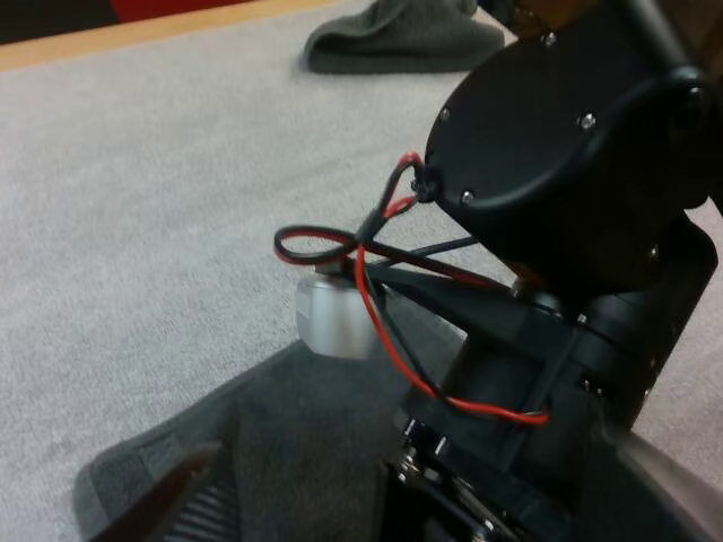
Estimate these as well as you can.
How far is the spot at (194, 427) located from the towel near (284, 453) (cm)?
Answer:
5.6
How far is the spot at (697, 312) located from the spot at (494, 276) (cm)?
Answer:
17.6
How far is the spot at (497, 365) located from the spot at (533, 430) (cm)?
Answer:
2.4
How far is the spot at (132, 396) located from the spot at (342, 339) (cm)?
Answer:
22.4
